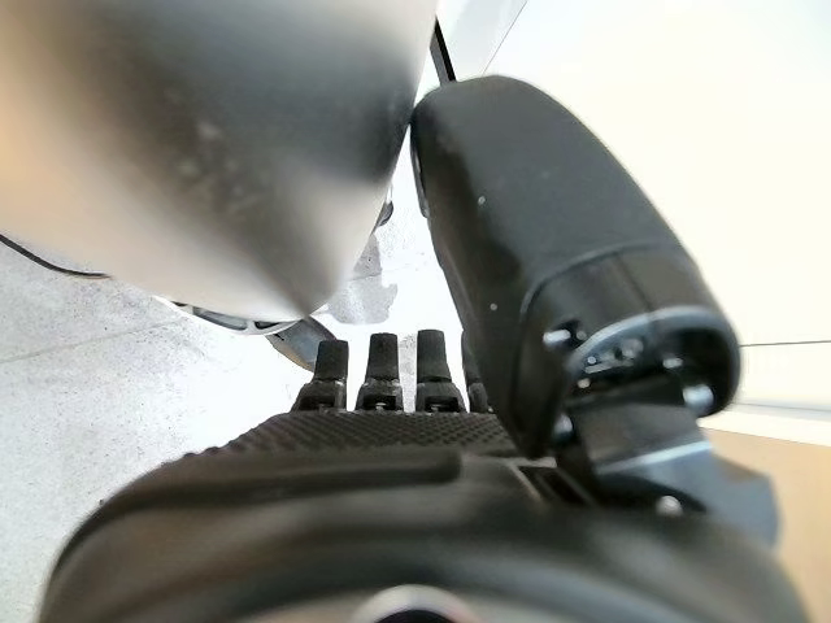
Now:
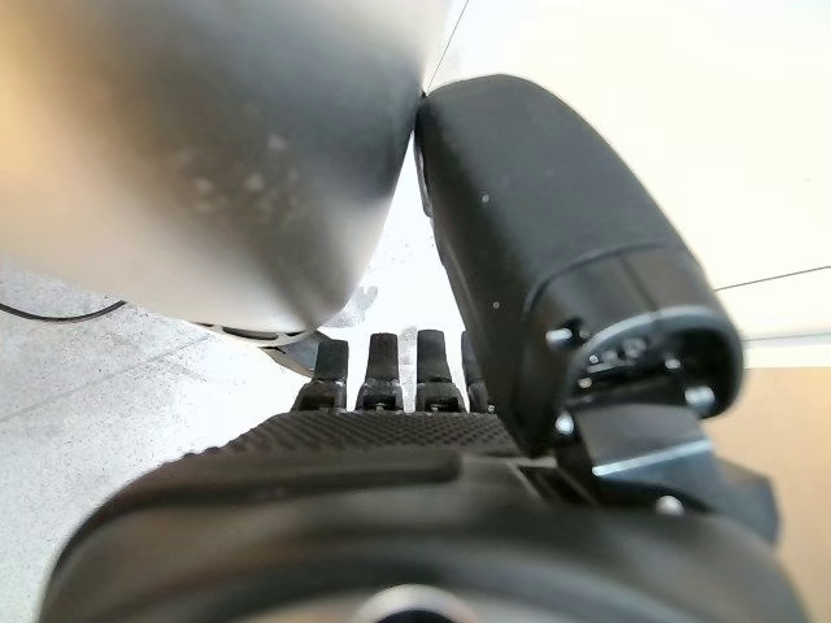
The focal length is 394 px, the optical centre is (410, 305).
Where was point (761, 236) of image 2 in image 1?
[777, 297]
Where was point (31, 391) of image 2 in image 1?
[38, 337]
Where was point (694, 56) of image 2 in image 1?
[731, 101]
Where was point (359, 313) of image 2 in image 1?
[361, 312]
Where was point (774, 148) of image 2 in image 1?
[802, 207]
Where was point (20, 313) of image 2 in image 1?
[40, 261]
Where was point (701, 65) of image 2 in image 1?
[738, 111]
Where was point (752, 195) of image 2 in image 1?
[773, 252]
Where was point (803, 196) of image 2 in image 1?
[825, 261]
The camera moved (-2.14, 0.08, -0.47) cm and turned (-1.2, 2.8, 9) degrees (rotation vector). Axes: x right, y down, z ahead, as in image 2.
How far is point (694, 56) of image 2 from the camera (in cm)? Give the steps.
In image 1: (731, 101)
Lens distortion: small
With the camera's turn undone = (731, 101) rotated by (1.2, -2.8, -9) degrees = (669, 53)
Shift in x = 669 - 694 = -25 px
Pixels from centre = 669 - 410 = 259 px
Depth = (focal length · move right - pixels from centre · move ahead) / shift = (394 · (-2.14) - 259 · (-0.47)) / (-25) = (-843.16 - (-121.73)) / (-25) = -721.43 / (-25) = 28.9 cm
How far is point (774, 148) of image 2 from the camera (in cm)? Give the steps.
In image 1: (802, 207)
Lens distortion: small
With the camera's turn undone = (802, 207) rotated by (1.2, -2.8, -9) degrees = (748, 146)
Shift in x = 748 - 774 = -26 px
Pixels from centre = 748 - 410 = 338 px
Depth = (focal length · move right - pixels from centre · move ahead) / shift = (394 · (-2.14) - 338 · (-0.47)) / (-26) = (-843.16 - (-158.86)) / (-26) = -684.3 / (-26) = 26.3 cm
